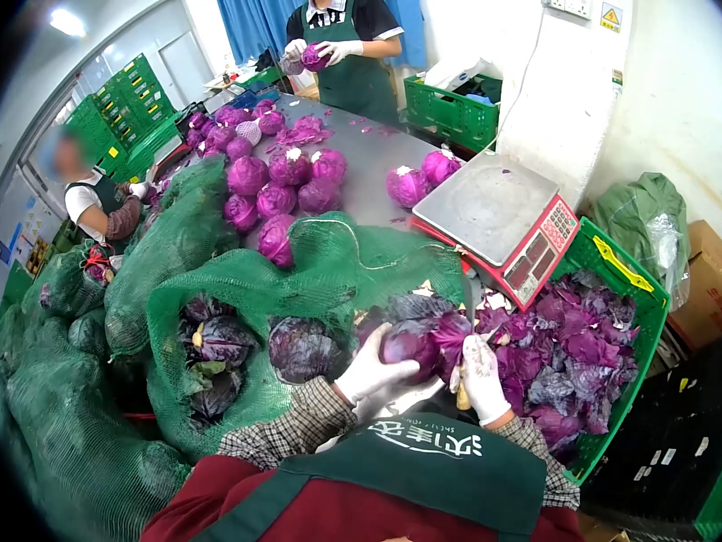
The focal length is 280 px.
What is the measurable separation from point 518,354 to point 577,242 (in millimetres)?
520

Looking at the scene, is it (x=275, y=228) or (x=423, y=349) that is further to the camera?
(x=275, y=228)

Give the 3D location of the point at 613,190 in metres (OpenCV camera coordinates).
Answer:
(1.051, -0.350, 0.759)

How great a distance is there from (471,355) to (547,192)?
0.423 m

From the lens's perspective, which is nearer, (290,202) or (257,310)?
(257,310)

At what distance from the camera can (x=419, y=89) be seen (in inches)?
49.37

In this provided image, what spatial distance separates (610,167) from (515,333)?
1222 mm

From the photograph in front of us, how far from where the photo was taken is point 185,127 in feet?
4.636

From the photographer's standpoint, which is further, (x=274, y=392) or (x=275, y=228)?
(x=275, y=228)

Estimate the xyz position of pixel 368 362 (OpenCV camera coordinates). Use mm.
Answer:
(10, 136, 398)

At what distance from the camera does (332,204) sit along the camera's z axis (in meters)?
0.693

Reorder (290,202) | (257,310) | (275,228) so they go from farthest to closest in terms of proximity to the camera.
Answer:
(290,202) → (275,228) → (257,310)

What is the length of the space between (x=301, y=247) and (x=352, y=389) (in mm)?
323

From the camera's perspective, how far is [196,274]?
0.393m

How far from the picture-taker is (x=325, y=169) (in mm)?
730

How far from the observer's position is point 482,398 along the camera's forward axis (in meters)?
0.319

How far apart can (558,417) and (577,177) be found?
97.2 centimetres

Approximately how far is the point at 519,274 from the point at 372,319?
0.299m

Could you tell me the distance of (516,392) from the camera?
47.1cm

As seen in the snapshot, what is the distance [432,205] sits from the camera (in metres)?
0.557

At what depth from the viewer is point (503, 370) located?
48.8cm

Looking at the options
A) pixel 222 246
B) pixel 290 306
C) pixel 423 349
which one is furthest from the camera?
pixel 222 246

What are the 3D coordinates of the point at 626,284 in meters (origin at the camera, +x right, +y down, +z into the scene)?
(0.838, 0.042, 0.571)
